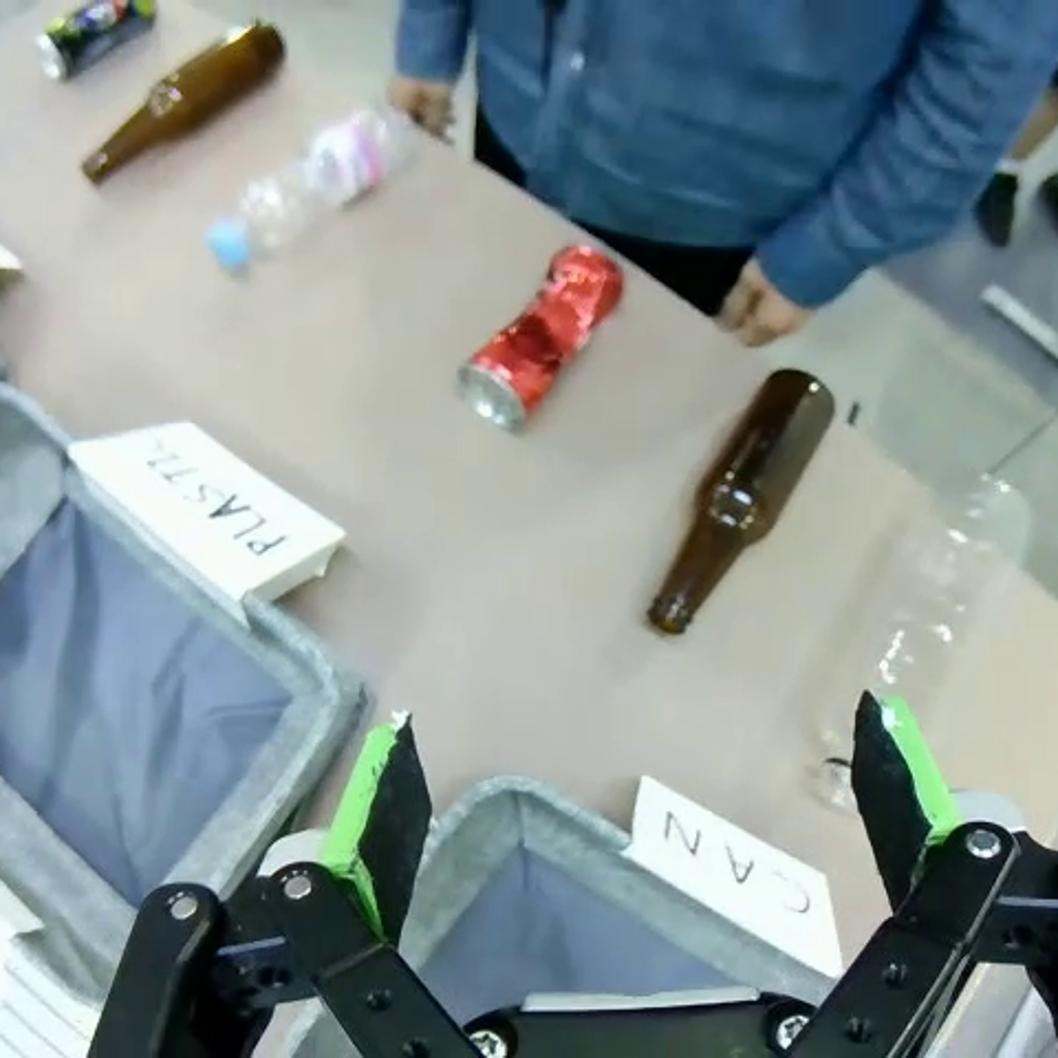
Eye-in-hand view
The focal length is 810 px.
spatial distance the dark can at 95,34 to the shiny red can at 543,336: 52.8 cm
the shiny red can at 543,336 long side: 13.2 cm
width of the shiny red can at 543,336: 4.3 cm
